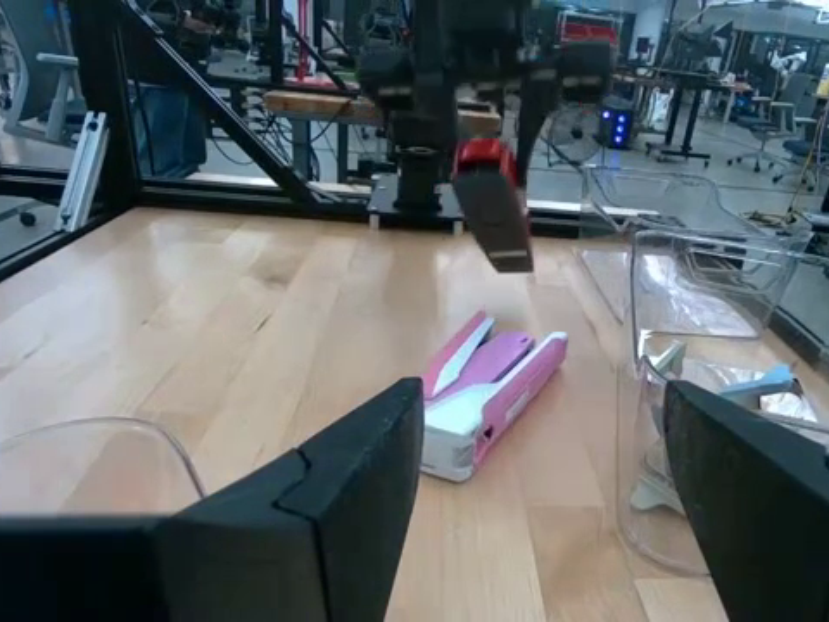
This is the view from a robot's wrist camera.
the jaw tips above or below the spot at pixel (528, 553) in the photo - above
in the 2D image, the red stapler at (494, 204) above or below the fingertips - above
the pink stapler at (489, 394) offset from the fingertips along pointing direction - 20.2cm
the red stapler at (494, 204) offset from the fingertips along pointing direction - 31.9cm
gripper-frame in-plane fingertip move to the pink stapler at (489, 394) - left 1.5cm and down 11.1cm
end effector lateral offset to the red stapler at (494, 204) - left 1.3cm
